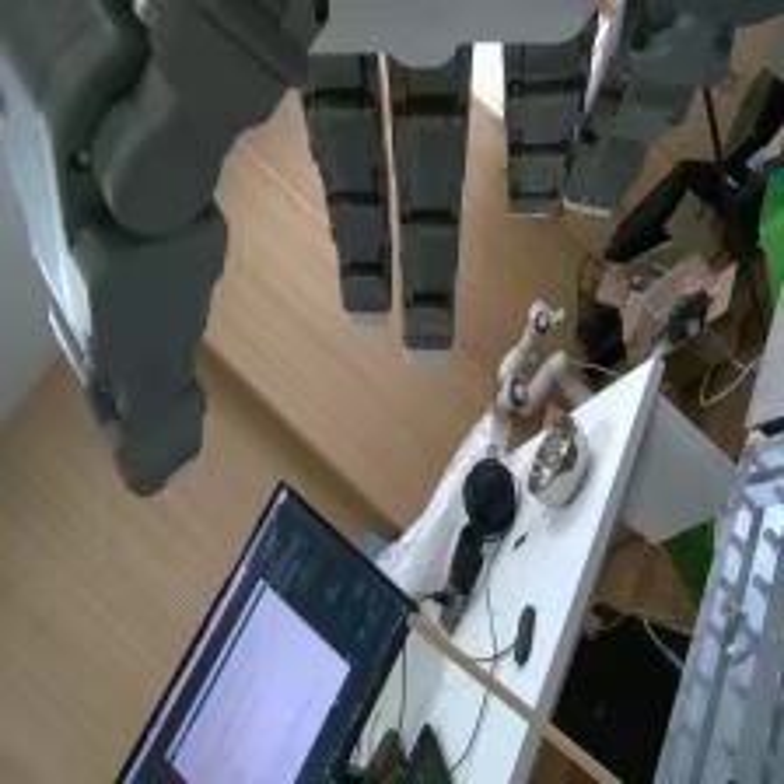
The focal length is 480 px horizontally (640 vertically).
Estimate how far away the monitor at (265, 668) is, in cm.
84.5
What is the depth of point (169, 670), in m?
2.33
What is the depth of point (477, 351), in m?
2.89
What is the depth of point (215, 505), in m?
2.53
